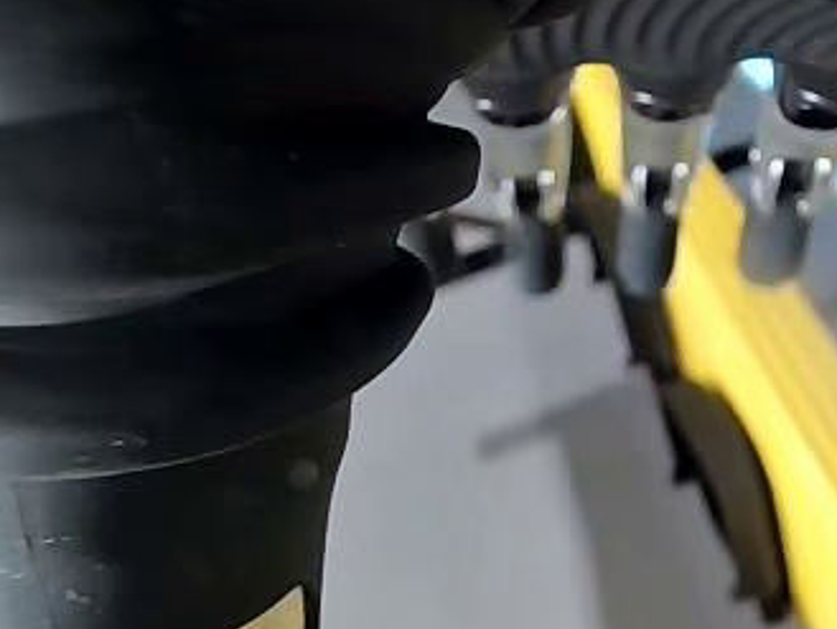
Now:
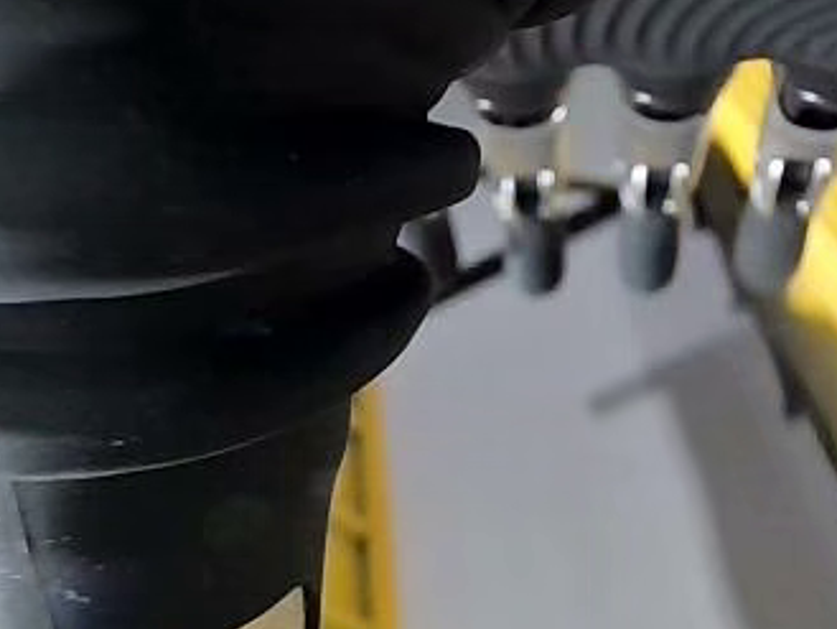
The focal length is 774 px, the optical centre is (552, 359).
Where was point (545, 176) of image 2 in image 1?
on the gripper
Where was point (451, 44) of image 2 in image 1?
on the gripper
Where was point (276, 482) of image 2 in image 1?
on the gripper
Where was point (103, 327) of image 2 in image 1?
on the gripper
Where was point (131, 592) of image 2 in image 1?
on the gripper
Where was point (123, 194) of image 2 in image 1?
on the gripper
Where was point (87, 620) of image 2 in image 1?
on the gripper
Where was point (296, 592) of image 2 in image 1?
on the gripper
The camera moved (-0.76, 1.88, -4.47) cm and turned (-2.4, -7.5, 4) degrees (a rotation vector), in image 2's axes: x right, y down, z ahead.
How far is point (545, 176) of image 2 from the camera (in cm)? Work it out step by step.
In image 1: it moves with the camera, so can't triangulate
Depth by eye ≈ 15.2 cm
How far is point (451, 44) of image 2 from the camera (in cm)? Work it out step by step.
In image 1: it moves with the camera, so can't triangulate
Depth by eye ≈ 6.1 cm
